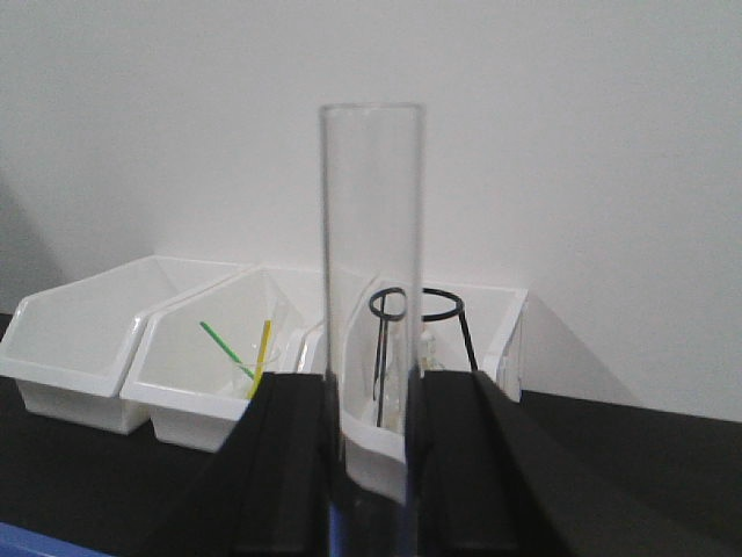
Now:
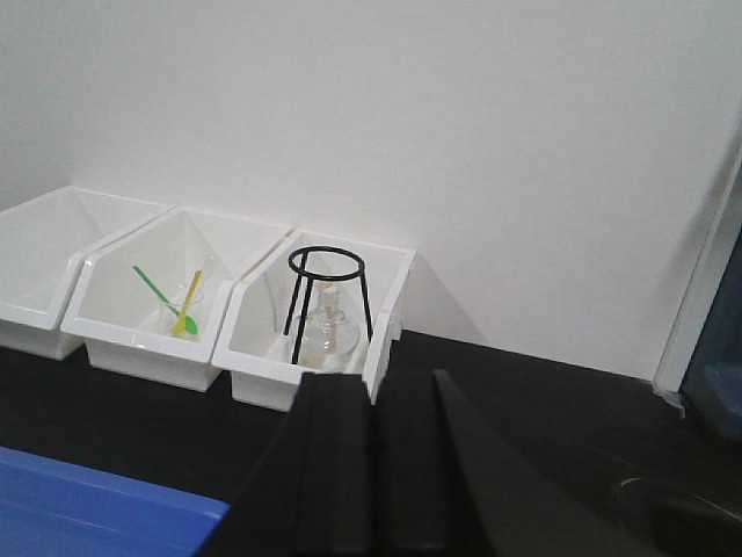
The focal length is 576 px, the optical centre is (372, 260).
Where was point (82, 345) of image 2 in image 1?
[148, 416]
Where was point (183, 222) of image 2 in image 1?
[262, 279]
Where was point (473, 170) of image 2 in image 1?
[590, 180]
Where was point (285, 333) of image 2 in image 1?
[374, 397]
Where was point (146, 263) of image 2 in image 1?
[217, 322]
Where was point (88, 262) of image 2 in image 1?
[152, 320]
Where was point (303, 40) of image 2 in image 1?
[375, 63]
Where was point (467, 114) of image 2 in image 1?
[574, 114]
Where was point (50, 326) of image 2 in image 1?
[109, 393]
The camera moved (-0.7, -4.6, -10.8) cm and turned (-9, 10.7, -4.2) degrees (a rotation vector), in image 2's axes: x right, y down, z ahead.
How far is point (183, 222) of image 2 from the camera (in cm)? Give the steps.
Same point in image 1: (262, 279)
Lens distortion: small
Without the rotation = (262, 279) rotated by (9, -10.7, 4.2) degrees = (146, 174)
Disparity in y = 174 − 222 = -48 px
Pixels from centre = 174 − 260 = -86 px
Depth = (focal length × move down − pixels from centre × move ahead) ÷ disparity = (576 × (-4.6) − (-86) × (-10.8)) ÷ (-48) = (-2649.6 − 928.8) ÷ (-48) = -3578.4 ÷ (-48) = 74.5 cm
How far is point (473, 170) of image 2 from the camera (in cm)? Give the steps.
Same point in image 1: (590, 180)
Lens distortion: small
Without the rotation = (590, 180) rotated by (9, -10.7, 4.2) degrees = (487, 104)
Disparity in y = 104 − 170 = -66 px
Pixels from centre = 104 − 260 = -156 px
Depth = (focal length × move down − pixels from centre × move ahead) ÷ disparity = (576 × (-4.6) − (-156) × (-10.8)) ÷ (-66) = (-2649.6 − 1684.8) ÷ (-66) = -4334.4 ÷ (-66) = 65.7 cm
